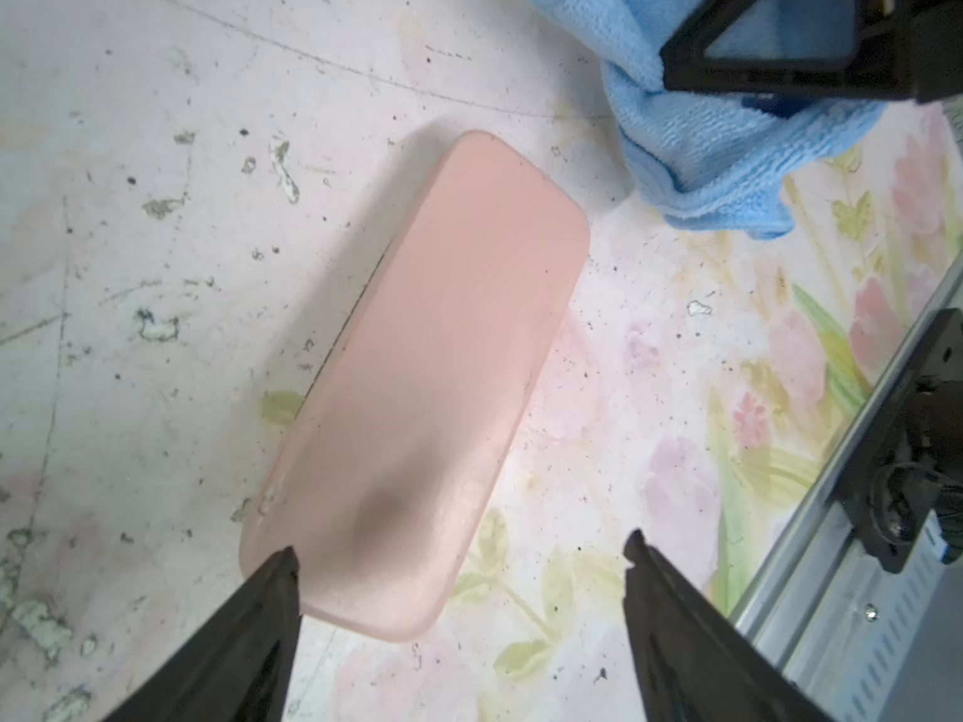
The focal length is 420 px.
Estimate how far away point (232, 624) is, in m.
0.07
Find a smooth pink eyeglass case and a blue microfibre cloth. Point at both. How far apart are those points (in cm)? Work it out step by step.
Smooth pink eyeglass case: at (378, 487), depth ≈ 13.4 cm
Blue microfibre cloth: at (713, 151), depth ≈ 15.1 cm
Difference across the image ≈ 15.8 cm
Depth difference = 15.1 - 13.4 = 1.7 cm
Total distance = √(difference across the image² + depth difference²) = √(15.8² + 1.7²) = 15.9 cm
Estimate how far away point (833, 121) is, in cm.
13.1
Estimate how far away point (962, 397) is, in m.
0.28
